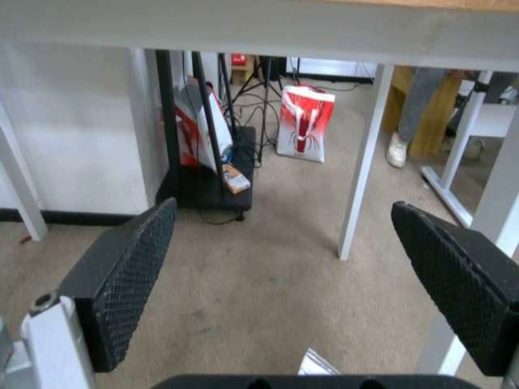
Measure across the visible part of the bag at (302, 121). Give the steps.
True size ≈ 27.3 cm
Opposite edges: (280, 118), (326, 126)
Size in the image = √((326 − 280)² + (126 − 118)²) = 47 px
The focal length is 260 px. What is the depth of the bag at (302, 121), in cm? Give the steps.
Depth = focal length × true size / size in the image = 260 × 27.3 / 47 = 151.0 cm
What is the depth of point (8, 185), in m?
0.927
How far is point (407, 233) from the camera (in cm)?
11.1
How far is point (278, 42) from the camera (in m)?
0.267
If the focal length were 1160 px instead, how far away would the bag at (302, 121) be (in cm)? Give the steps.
Depth = focal length × true size / size in the image = 1160 × 27.3 / 47 = 673.8 cm
